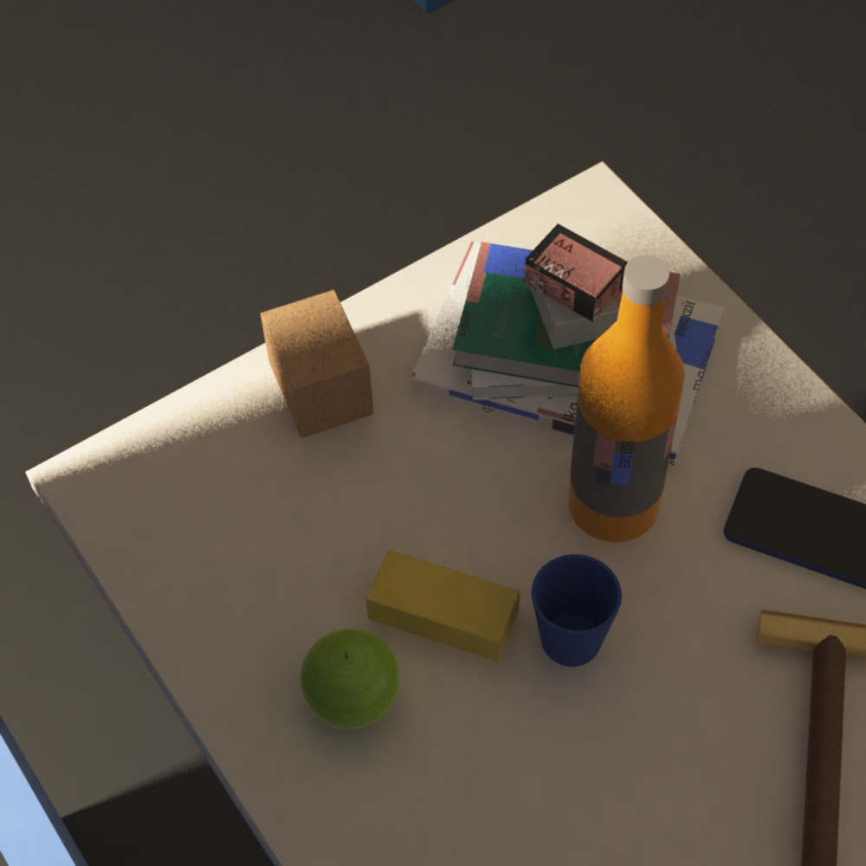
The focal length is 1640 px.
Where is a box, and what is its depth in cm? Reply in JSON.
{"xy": [443, 604], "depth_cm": 126.9}
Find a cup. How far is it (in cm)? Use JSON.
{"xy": [574, 607], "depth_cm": 129.0}
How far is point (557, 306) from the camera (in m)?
1.349
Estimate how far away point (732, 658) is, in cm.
127.7
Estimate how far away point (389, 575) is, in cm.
128.4
